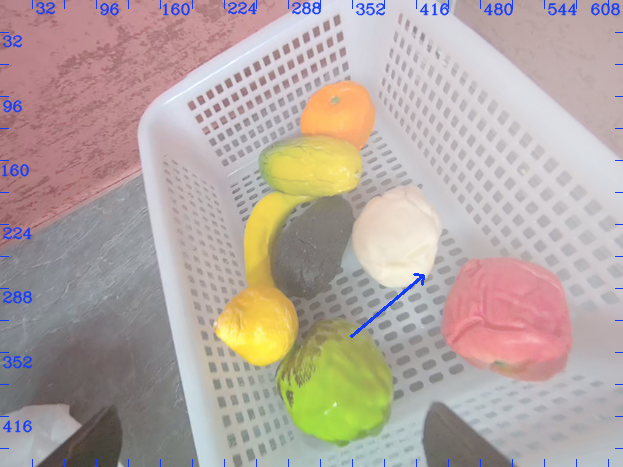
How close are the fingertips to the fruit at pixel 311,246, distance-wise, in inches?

approx 6.7 in

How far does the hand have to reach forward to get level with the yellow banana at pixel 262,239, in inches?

It's 7.9 in.

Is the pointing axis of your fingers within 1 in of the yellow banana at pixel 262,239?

nope

